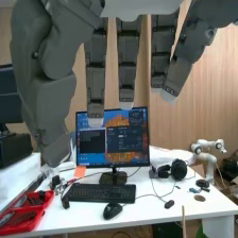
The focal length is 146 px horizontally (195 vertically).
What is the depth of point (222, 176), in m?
2.75
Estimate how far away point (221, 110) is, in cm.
277.2
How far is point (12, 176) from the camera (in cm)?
98.4
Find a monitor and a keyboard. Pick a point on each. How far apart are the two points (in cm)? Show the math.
Monitor: at (113, 138), depth: about 107.9 cm
Keyboard: at (101, 192), depth: about 90.7 cm
Offset in the image plane: about 24.6 cm
Depth offset = 107.9 - 90.7 = 17.2 cm
Total distance = sqrt(offset in the image plane^2 + depth offset^2) = sqrt(24.6^2 + 17.2^2) = 30.0 cm
